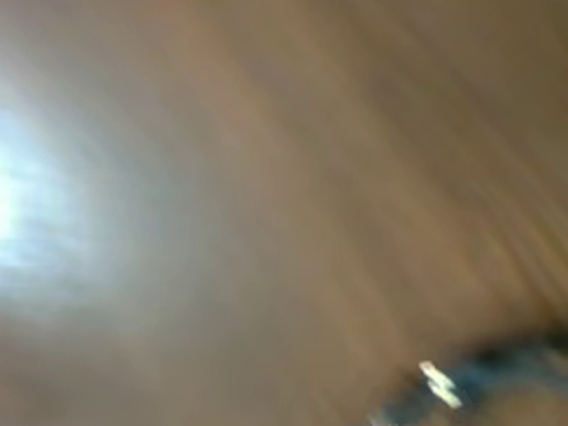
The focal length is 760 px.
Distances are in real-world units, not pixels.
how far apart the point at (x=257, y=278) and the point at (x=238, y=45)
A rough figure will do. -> 14 centimeters
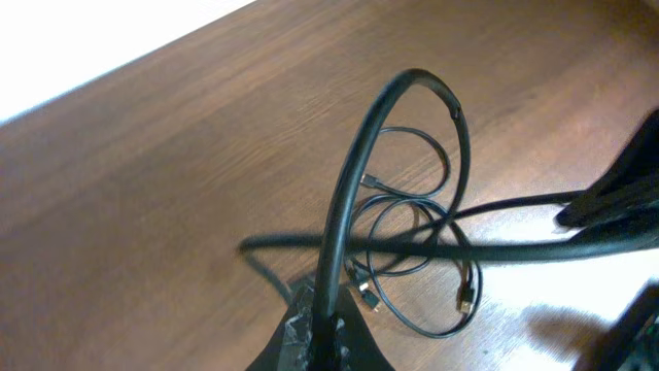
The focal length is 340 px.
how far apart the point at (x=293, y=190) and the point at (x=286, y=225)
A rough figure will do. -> 5 centimeters
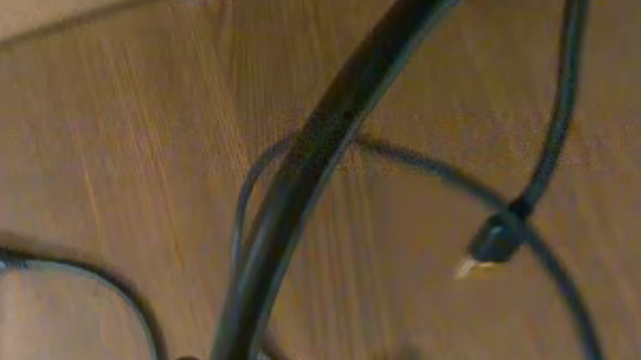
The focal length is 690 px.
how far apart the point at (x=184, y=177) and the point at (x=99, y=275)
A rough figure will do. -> 8 centimeters
